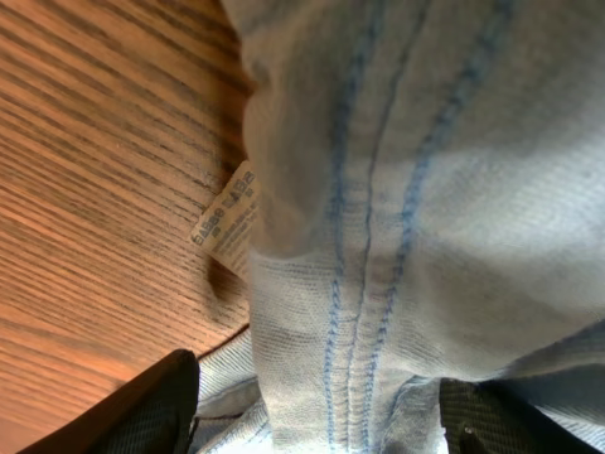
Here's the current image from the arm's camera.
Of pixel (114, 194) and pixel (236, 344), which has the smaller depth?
Pixel (114, 194).
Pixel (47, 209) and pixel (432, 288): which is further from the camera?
Pixel (47, 209).
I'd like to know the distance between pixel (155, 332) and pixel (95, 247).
~29 millimeters.
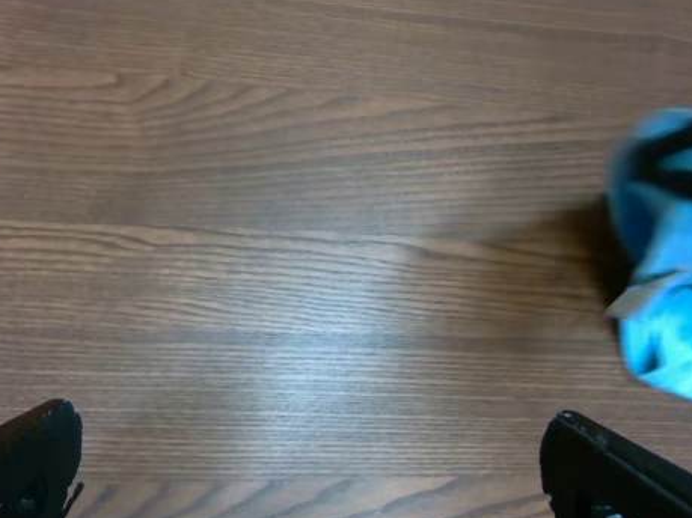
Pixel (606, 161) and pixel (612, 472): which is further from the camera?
Pixel (606, 161).
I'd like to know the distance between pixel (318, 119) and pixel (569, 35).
~262 millimeters.
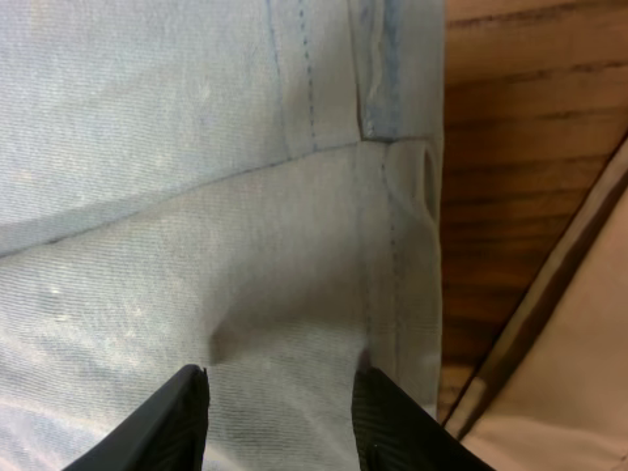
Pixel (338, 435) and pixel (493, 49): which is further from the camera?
Pixel (338, 435).
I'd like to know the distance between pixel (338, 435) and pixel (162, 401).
~49 millimeters.
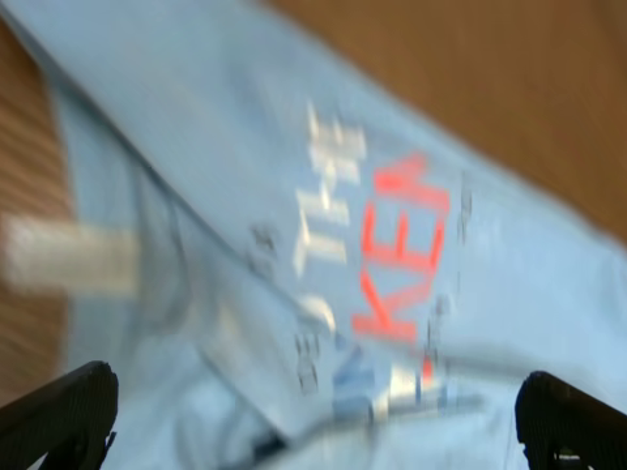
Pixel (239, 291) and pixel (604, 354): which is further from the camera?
Pixel (604, 354).
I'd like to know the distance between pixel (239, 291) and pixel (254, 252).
~22 millimeters.
